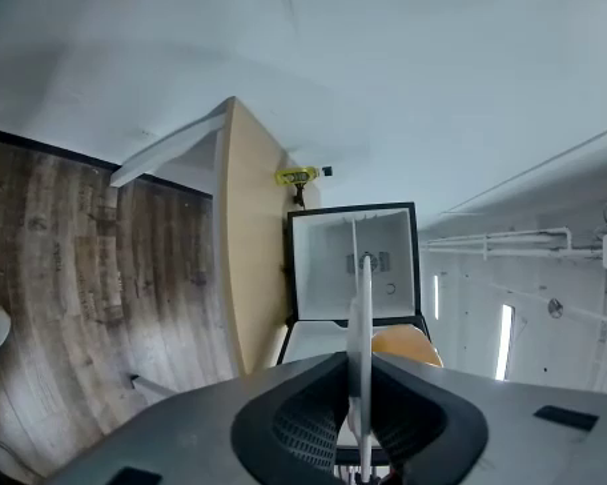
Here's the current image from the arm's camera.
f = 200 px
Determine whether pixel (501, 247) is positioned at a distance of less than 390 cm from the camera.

yep

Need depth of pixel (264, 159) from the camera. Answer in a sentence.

In camera coordinates, pixel (264, 159) has a depth of 62.6 cm.

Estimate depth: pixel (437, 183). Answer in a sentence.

Relative to the camera, pixel (437, 183) sits at a depth of 112.6 cm.

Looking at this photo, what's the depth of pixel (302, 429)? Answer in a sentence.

By my estimate, pixel (302, 429) is 6.4 cm from the camera.

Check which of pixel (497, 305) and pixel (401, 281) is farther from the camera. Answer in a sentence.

Of the two, pixel (497, 305) and pixel (401, 281), the farther is pixel (497, 305).

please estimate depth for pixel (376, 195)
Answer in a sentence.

The range from the camera to pixel (376, 195) is 148.4 cm.

